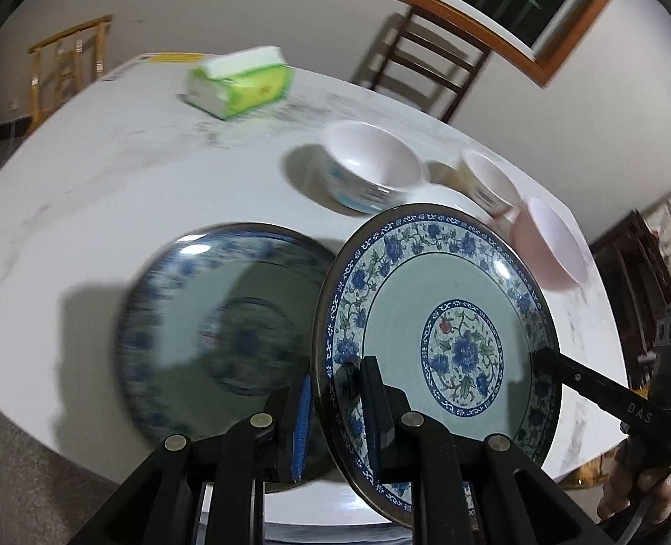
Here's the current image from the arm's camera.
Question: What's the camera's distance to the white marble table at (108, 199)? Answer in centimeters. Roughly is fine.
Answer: It's about 21 centimeters away.

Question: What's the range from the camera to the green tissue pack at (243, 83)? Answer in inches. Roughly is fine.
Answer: The green tissue pack at (243, 83) sits about 12 inches away.

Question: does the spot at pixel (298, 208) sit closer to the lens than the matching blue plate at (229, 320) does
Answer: no

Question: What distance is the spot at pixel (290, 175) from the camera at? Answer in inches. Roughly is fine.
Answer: That's 12 inches.

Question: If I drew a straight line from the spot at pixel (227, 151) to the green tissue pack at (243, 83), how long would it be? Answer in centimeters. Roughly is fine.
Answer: Roughly 11 centimeters in a straight line.

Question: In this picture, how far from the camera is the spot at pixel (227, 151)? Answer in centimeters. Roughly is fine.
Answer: Its depth is about 29 centimeters.

